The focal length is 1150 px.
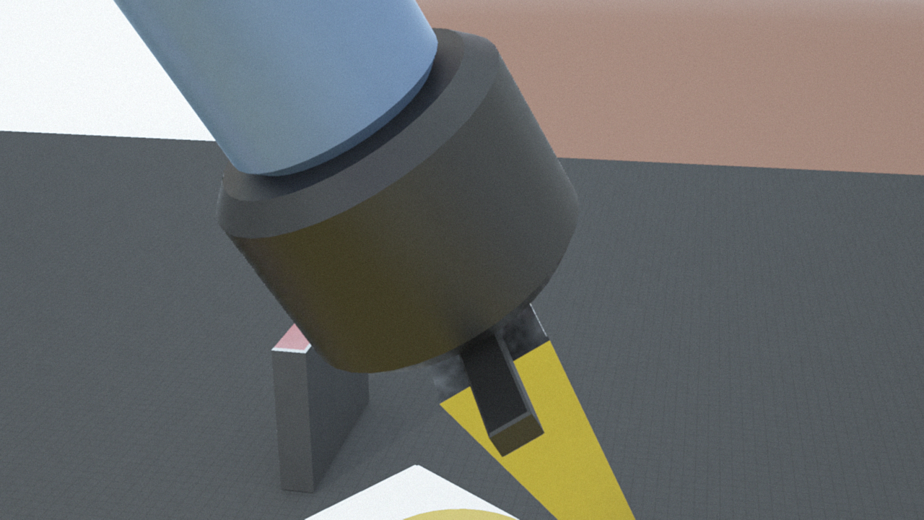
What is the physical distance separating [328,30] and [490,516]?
4.194ft

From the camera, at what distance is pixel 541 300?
330.9 cm

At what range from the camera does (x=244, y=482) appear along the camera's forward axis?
239.3cm

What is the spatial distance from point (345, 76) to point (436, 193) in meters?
0.03

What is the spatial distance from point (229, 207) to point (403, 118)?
39mm

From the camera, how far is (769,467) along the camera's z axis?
2.44 metres

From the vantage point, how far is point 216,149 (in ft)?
16.03

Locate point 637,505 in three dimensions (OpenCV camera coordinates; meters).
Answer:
(0.351, 0.490, 2.305)

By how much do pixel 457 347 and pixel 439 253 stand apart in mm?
21

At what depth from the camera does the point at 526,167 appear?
21.5 centimetres

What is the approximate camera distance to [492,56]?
0.714 feet

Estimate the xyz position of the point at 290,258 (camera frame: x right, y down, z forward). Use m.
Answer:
(-0.031, 0.000, 0.209)

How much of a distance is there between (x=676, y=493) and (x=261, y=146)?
2246 mm

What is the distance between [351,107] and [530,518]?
7.011 feet

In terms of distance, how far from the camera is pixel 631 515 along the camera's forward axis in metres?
0.27

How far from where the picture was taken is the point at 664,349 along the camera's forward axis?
299.3 cm

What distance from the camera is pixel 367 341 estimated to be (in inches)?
8.55

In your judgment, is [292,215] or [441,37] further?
[441,37]

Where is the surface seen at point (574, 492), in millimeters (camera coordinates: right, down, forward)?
(25, 51, 255)
